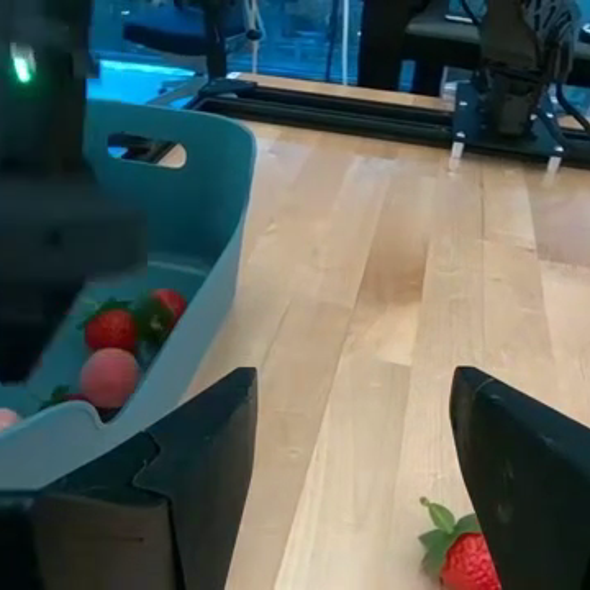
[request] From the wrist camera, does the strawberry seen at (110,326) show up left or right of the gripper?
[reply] Left
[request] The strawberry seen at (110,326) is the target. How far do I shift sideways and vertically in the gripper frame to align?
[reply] Left: 13.1 cm, down: 6.9 cm
